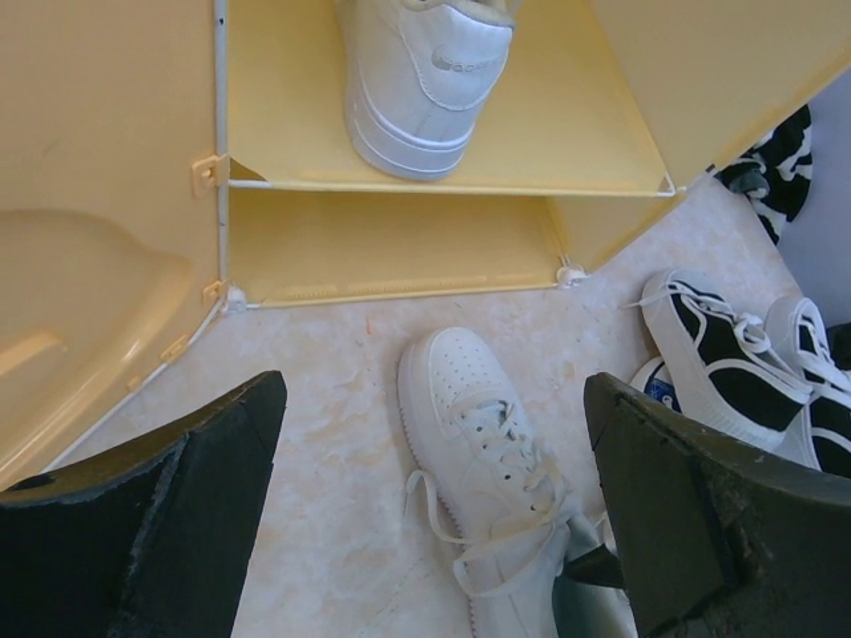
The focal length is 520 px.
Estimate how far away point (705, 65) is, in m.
0.382
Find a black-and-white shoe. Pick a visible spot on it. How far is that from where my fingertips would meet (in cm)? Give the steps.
Where the fingertips would meet: pixel (435, 386), depth ≈ 14.9 cm
Black-and-white shoe: pixel (737, 388), depth ≈ 41.7 cm
Forward = object depth − fingertip depth = 41.7 − 14.9 = 26.8 cm
Right of the fingertips ≈ 24.6 cm
Down from the fingertips ≈ 3.7 cm
Distance = √(forward² + right² + down²) = √(26.8² + 24.6² + 3.7²) = 36.6 cm
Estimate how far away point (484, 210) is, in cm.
54.9
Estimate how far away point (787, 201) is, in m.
0.741
